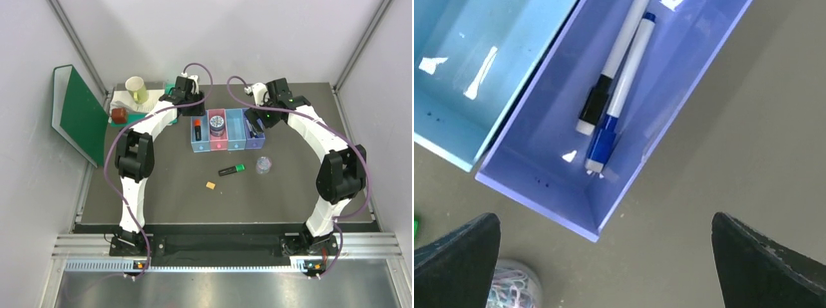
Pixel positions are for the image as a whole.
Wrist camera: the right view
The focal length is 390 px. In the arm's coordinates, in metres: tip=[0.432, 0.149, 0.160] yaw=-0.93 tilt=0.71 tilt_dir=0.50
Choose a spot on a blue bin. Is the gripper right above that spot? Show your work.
Blue bin: pixel (476, 37)
Going straight down, the gripper lands at: (583, 166)
Gap right in the picture ≈ -0.070 m
Gap up in the picture ≈ 0.086 m
Picture right, in the arm's axes = (cos(yaw), sin(yaw)) = (cos(-0.93), sin(-0.93)) = (0.598, -0.802)
Picture up, in the arm's axes = (-sin(yaw), cos(yaw)) = (0.802, 0.598)
Move = gap right × picture right + gap up × picture up = -0.070 × (0.598, -0.802) + 0.086 × (0.802, 0.598) = (0.027, 0.108) m
Target = tip + move = (0.432, 0.149) + (0.027, 0.108) = (0.459, 0.257) m
Distance to move = √(0.027² + 0.108²) = 0.111 m
Lined up (within 0.02 m)? 0.111 ≥ 0.02, so no
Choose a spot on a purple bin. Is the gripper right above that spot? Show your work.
Purple bin: pixel (684, 46)
Going straight down, the gripper lands at: (583, 166)
Gap right in the picture ≈ 0.065 m
Gap up in the picture ≈ 0.082 m
Picture right, in the arm's axes = (cos(yaw), sin(yaw)) = (cos(-0.93), sin(-0.93)) = (0.598, -0.802)
Picture up, in the arm's axes = (-sin(yaw), cos(yaw)) = (0.802, 0.598)
Move = gap right × picture right + gap up × picture up = 0.065 × (0.598, -0.802) + 0.082 × (0.802, 0.598) = (0.105, -0.003) m
Target = tip + move = (0.432, 0.149) + (0.105, -0.003) = (0.537, 0.146) m
Distance to move = √(0.105² + (-0.003)²) = 0.105 m
Lined up (within 0.02 m)? 0.105 ≥ 0.02, so no
